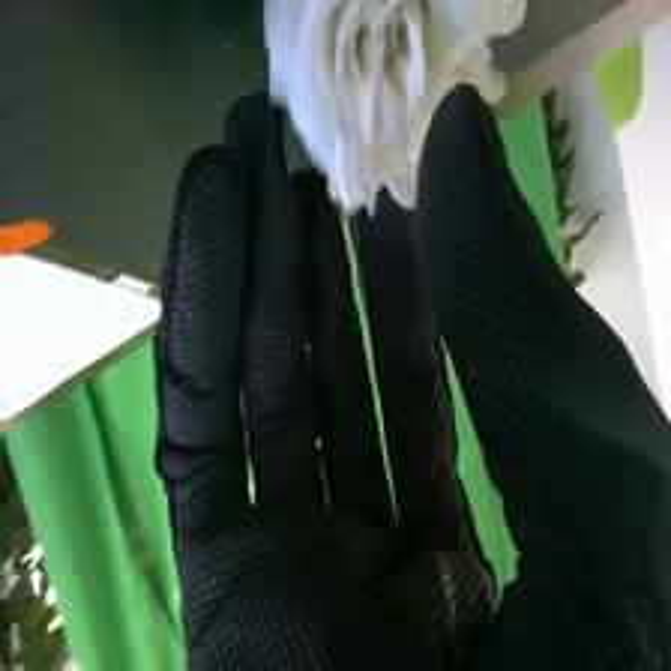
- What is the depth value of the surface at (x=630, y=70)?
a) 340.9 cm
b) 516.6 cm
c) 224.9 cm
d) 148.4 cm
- c
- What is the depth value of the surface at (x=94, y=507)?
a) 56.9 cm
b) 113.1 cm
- b
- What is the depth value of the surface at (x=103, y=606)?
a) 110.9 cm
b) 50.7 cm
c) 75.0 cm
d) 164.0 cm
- a
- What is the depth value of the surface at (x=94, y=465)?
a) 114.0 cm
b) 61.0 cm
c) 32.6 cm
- a
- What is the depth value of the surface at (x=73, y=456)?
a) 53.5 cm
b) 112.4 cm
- b
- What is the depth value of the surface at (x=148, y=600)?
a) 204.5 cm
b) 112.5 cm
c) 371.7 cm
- b
